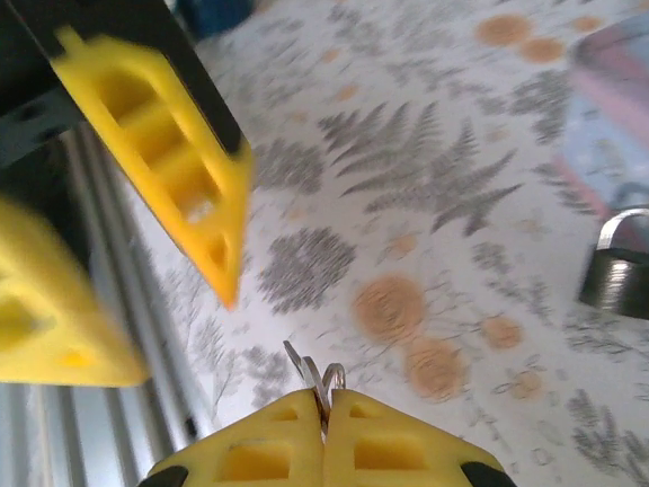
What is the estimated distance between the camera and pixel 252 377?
0.24 m

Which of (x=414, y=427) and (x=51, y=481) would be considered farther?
(x=51, y=481)

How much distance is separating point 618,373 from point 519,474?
63 millimetres

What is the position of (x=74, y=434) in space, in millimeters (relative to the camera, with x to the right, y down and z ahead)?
(-144, 110, 247)

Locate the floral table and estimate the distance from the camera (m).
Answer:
(427,180), 0.283 m

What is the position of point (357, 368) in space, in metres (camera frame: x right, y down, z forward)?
(0.017, 0.064, 0.227)

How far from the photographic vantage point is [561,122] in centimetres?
28.1

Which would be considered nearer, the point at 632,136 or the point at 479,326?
the point at 632,136

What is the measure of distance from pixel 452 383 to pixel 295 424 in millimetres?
155

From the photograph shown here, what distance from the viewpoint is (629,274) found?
0.19 meters

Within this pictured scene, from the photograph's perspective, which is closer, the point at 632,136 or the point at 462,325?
the point at 632,136

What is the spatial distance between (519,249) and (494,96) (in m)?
0.13

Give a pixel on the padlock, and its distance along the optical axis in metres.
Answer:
(632, 268), 0.192 metres

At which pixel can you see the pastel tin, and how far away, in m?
(630, 113), 0.185 m

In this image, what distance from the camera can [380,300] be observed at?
0.802 ft

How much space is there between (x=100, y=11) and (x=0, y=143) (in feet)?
0.19

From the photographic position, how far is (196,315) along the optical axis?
0.27 metres

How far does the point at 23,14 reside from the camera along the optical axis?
0.264 ft

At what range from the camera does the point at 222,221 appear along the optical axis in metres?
0.10

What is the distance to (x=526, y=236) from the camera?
243 mm
